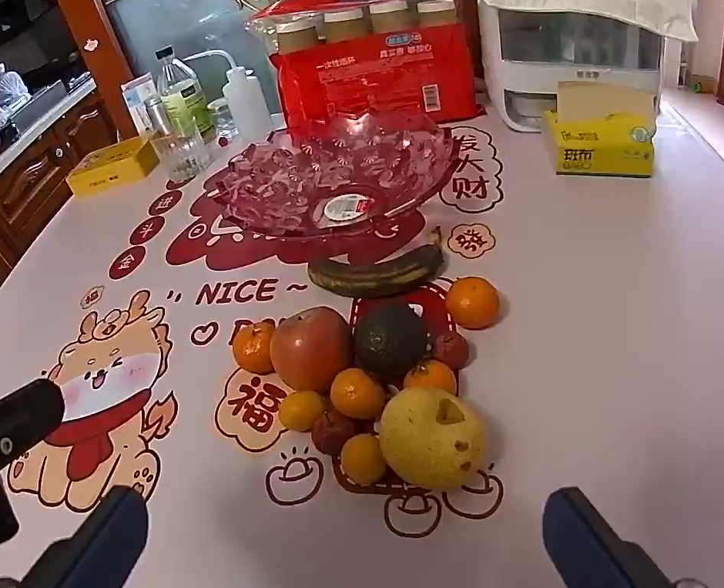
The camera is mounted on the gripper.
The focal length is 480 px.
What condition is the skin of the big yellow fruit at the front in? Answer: It is blemished, with brown damaged spots.
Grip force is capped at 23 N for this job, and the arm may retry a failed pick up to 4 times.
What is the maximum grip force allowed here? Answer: The grip force is capped at 23 N.
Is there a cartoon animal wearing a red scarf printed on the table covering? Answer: Yes, on the left side.
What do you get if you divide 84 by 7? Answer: 84 divided by 7 is 12.
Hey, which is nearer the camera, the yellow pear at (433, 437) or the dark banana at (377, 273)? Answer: The yellow pear
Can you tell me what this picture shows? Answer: A group of assorted fruit sits on a printed table covering in front of a large pink bowl, with boxes, bottles and a red package further back.
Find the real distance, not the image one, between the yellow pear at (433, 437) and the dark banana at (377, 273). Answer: 0.187 m
